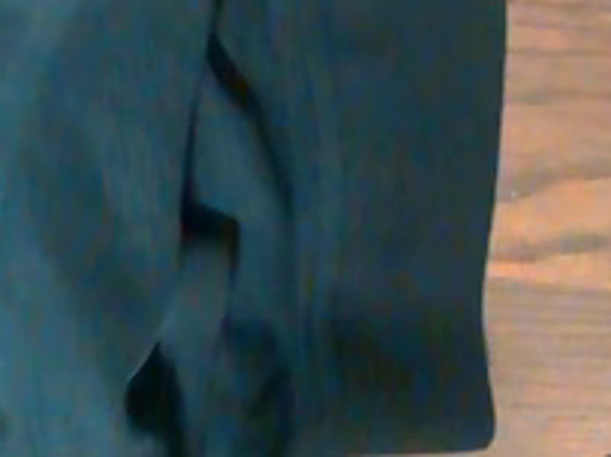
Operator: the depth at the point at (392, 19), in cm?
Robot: 29.1 cm.
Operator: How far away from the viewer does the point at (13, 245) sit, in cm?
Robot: 25.8 cm.
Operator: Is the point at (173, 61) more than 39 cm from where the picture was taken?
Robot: No.
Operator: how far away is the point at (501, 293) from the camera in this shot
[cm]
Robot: 33.3 cm.
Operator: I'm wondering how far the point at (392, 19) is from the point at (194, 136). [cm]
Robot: 6.6 cm.
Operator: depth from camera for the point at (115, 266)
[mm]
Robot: 269 mm.
